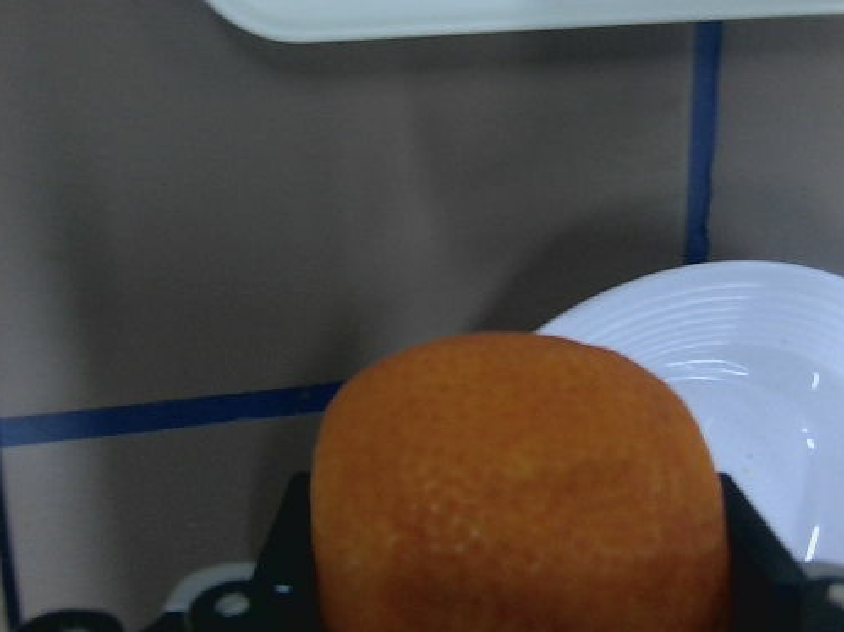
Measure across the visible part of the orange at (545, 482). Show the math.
Actual span ≈ 7.0 cm
Endpoints: (312, 482), (717, 482)
Apparent span = 717 - 312 = 405 px
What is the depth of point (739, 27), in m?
0.269
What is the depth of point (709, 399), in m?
0.279
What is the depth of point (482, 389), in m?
0.132
